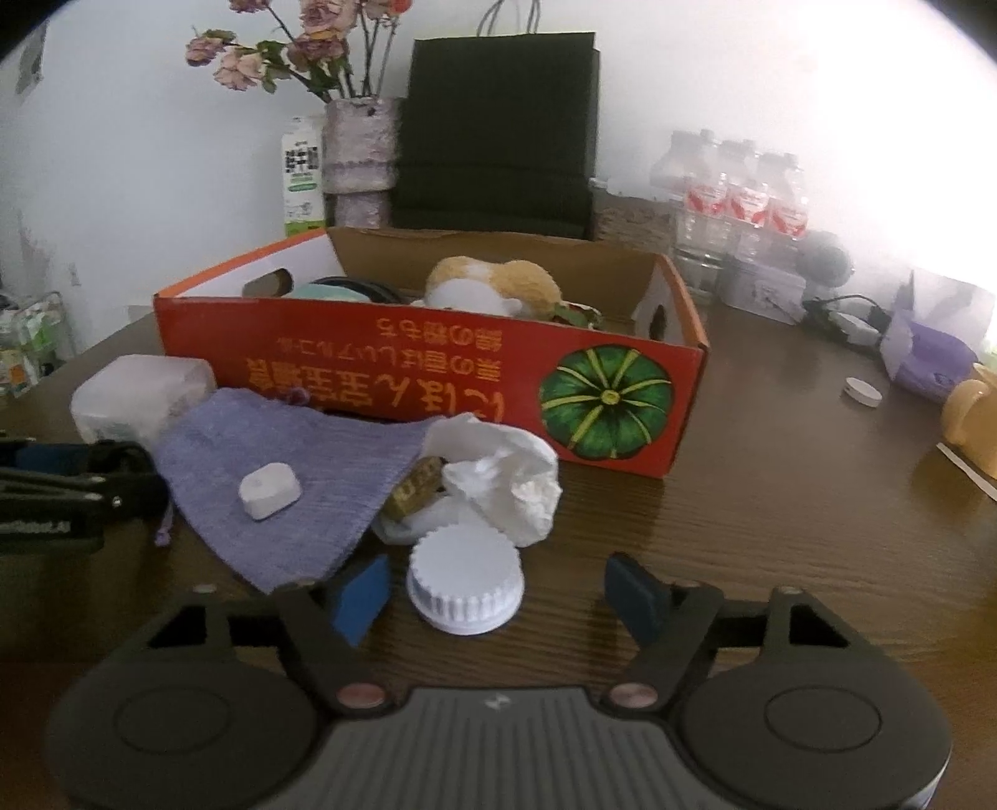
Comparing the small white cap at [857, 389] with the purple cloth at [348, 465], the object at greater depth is the small white cap.
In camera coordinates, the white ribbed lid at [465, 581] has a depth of 6 inches.
